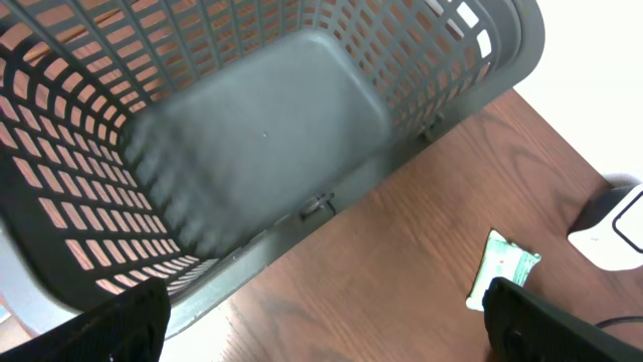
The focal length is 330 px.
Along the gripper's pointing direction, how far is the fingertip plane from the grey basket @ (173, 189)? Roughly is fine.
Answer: Still 13 inches.
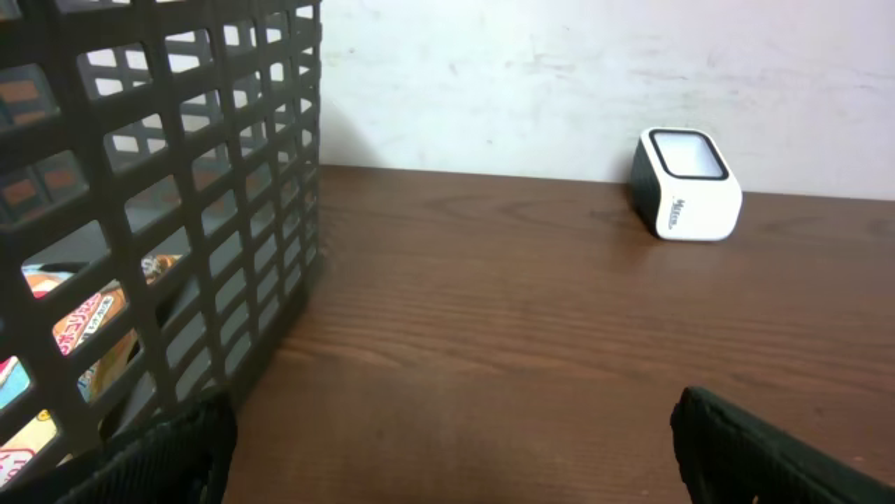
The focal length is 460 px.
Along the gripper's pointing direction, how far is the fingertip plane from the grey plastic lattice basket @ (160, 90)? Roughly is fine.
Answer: Still 4 inches.
